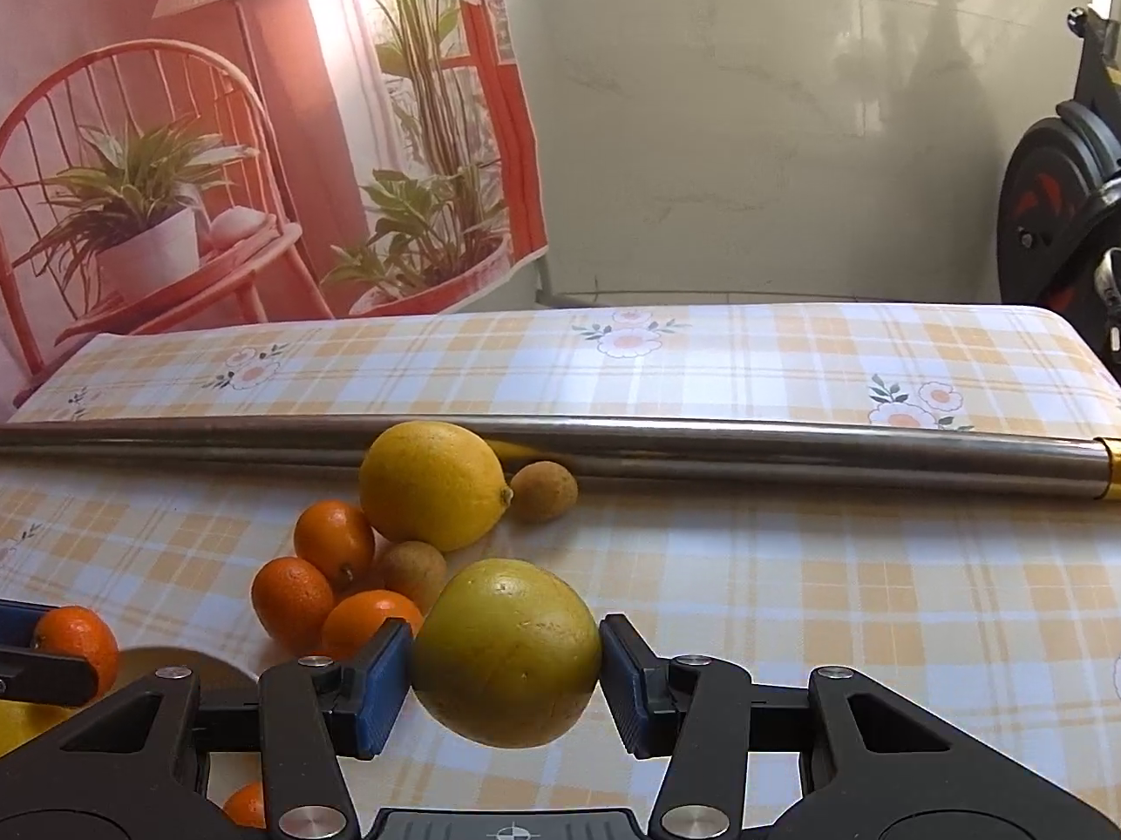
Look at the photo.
To grasp the large lemon at (503, 659), what opening width is needed?
a) 74 mm
b) 36 mm
c) 310 mm
d) 151 mm
b
Tell which is farther away: the long steel pole or the large lemon at (503, 659).
a) the large lemon
b) the long steel pole
b
